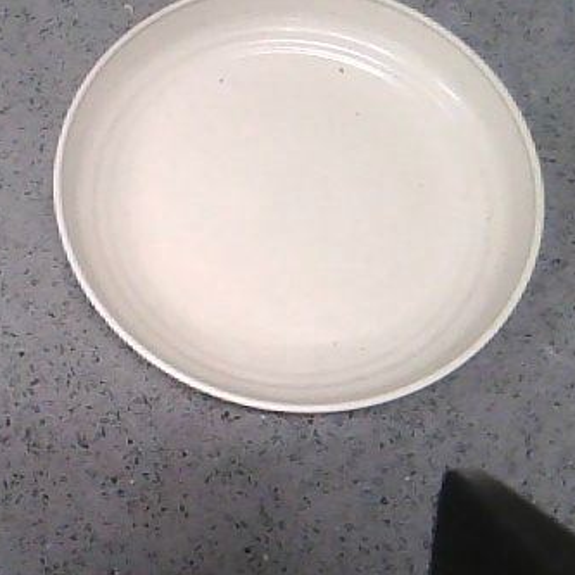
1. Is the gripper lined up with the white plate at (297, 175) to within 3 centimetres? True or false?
false
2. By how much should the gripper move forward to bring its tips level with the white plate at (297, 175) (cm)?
approx. 26.3 centimetres
